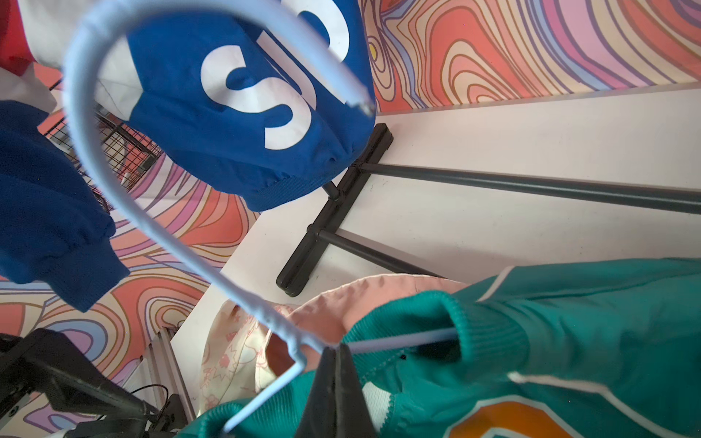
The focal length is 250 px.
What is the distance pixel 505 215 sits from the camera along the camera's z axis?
336 mm

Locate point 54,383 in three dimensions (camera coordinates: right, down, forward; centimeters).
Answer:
(-22.4, 12.1, 19.3)

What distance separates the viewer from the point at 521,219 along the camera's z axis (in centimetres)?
32.3

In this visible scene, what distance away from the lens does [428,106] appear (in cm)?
57.8

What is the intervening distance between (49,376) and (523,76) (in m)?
0.69

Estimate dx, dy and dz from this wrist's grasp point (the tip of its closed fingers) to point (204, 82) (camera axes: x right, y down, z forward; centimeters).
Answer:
(-12.5, -16.9, 13.2)

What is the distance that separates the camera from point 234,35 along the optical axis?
9.08 inches

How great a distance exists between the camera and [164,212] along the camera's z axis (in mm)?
584

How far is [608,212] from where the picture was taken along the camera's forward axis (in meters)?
0.28

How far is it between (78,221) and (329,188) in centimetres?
34.0

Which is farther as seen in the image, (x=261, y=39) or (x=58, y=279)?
(x=261, y=39)

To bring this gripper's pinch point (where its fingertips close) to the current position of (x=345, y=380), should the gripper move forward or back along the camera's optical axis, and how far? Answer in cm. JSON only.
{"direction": "back", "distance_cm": 2.5}

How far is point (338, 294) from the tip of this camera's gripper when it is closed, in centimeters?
13.8

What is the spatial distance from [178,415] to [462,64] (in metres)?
0.80

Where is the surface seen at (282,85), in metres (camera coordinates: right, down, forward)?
(-0.060, -0.131, 0.259)

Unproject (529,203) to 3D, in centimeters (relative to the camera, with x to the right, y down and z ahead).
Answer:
(25.7, -1.9, 32.8)

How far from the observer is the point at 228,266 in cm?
62.5

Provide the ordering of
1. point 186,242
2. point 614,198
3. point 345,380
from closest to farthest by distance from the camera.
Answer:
point 345,380, point 614,198, point 186,242

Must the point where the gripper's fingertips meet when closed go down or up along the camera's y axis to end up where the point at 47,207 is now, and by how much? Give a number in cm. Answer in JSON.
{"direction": "up", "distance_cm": 5.9}

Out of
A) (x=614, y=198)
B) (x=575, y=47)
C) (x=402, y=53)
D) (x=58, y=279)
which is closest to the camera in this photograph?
(x=58, y=279)

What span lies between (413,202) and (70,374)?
438 mm

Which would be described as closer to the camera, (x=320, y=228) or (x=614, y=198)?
(x=614, y=198)

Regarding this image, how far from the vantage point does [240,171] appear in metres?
0.31

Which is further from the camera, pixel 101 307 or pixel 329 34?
pixel 101 307

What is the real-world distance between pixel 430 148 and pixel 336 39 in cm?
26.8

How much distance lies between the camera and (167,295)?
0.61 metres

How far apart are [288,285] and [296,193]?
171 mm
